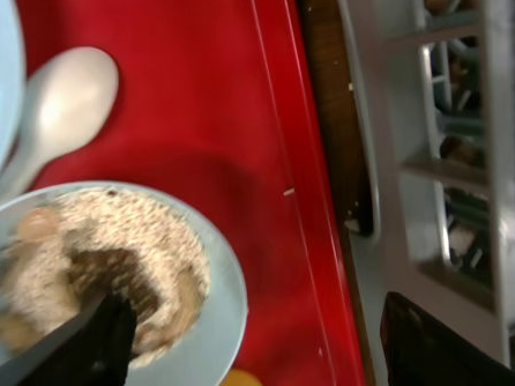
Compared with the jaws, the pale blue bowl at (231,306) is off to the left.
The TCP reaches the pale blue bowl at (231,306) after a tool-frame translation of 0.012 m to the left, 0.065 m down and 0.067 m forward.
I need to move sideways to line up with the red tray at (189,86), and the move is 0.032 m to the left.
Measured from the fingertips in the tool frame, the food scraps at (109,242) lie 0.068 m to the left, 0.030 m down and 0.072 m forward.
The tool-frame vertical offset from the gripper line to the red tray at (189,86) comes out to 0.033 m up.
